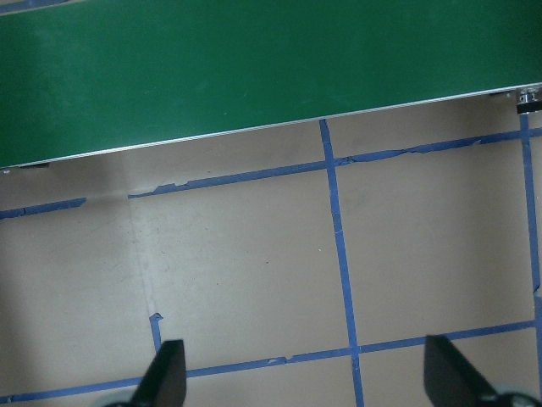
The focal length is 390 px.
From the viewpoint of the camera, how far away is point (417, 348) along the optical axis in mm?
506

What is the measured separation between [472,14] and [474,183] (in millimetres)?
194

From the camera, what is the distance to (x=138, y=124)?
15.85 inches

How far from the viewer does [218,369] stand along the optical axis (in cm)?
51.0

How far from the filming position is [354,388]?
0.51 metres

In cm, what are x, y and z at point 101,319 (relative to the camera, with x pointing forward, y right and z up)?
(50.3, -22.3, -14.9)

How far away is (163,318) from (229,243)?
0.13 metres

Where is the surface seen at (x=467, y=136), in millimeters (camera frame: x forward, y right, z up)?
(475, 235, 80)

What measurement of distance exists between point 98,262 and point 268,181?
0.777ft

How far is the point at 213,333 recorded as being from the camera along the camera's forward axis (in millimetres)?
504

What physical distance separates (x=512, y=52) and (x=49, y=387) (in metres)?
0.68

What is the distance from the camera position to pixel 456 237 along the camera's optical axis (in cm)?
48.9

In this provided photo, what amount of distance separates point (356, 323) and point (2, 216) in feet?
1.53

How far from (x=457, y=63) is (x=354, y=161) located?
15.1 cm

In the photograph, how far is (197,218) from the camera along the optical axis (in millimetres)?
487

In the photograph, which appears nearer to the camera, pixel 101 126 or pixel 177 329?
pixel 101 126

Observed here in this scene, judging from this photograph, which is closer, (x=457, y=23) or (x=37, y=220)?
(x=457, y=23)

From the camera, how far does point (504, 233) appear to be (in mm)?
489

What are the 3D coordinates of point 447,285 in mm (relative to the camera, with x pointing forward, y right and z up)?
(496, 219, -104)

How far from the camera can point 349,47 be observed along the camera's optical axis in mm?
394

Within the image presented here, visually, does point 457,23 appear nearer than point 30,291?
Yes
